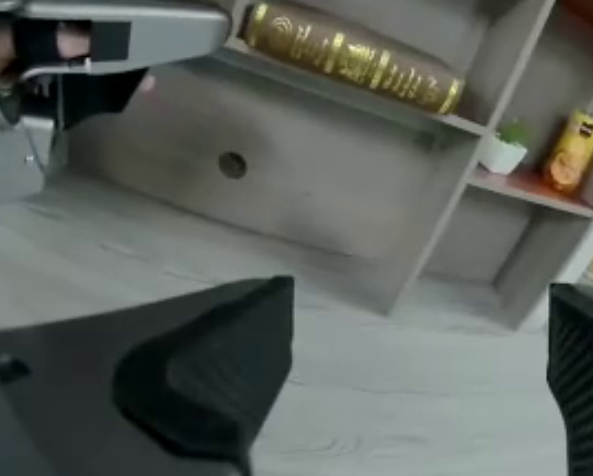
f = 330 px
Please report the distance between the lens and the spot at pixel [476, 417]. Roughly 0.419 metres
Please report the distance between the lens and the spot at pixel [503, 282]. Roughly 0.601 metres
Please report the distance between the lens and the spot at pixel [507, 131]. Roughly 0.363 metres
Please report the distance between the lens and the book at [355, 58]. Roughly 0.278 metres
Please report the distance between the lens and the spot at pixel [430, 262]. Roughly 0.621 metres
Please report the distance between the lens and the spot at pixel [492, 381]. Roughly 0.462 metres
